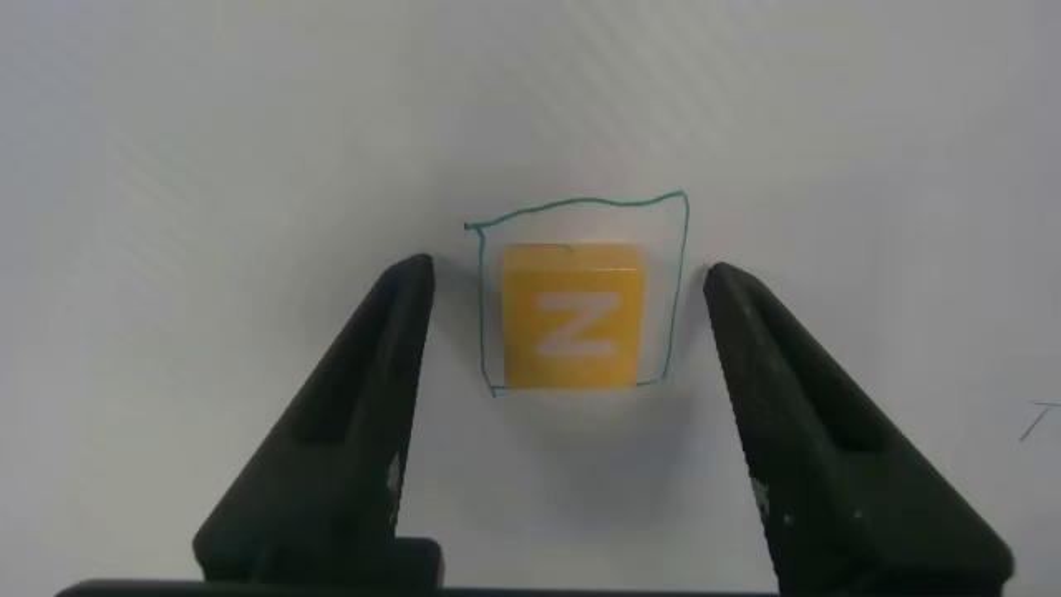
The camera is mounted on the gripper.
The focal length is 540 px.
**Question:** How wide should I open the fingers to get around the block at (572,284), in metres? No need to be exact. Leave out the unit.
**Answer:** 0.03

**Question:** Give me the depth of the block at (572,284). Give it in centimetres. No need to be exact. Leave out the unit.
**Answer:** 12

